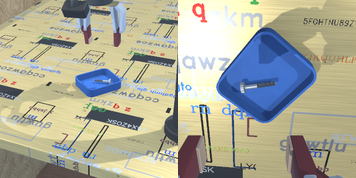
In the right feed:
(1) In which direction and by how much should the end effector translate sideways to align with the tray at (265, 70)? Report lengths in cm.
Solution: About 1.8 centimeters right, I think.
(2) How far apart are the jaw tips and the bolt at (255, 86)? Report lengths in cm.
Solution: Distance is 10.6 centimeters.
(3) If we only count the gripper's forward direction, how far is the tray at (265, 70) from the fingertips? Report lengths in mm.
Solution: Approx. 114 millimeters.
